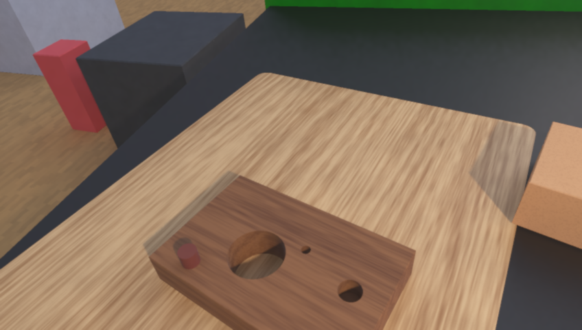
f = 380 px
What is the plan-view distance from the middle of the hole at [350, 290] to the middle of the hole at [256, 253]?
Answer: 8 cm
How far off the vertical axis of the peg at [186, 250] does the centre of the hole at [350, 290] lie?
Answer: 13 cm
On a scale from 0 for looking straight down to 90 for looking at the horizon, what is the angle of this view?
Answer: 50°
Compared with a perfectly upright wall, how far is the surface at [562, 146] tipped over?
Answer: 90°
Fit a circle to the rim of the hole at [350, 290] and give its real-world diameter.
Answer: 2 cm
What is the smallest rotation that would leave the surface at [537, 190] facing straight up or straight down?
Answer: 90°
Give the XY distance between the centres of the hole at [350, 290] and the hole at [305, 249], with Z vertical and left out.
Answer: 5 cm
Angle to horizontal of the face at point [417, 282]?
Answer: 0°
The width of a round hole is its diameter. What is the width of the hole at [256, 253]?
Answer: 5 cm
